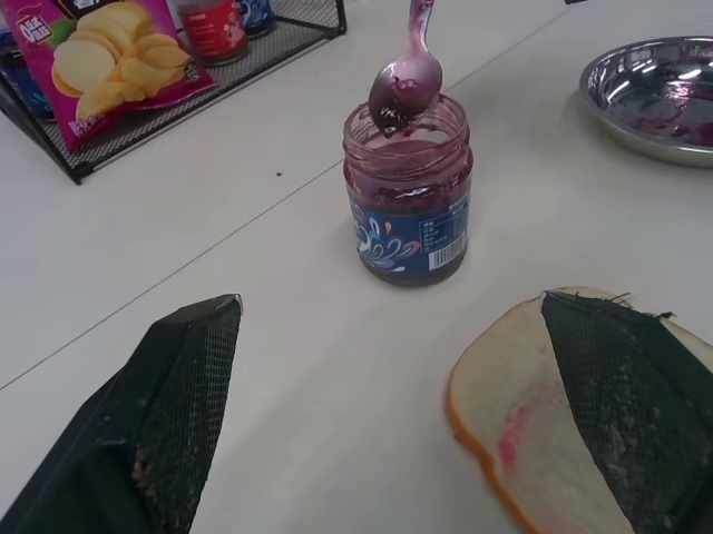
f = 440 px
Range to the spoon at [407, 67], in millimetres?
171 millimetres

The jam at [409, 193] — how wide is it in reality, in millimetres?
52 millimetres

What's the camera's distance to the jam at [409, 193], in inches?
6.9 inches

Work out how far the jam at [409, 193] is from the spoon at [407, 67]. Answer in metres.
0.049 metres

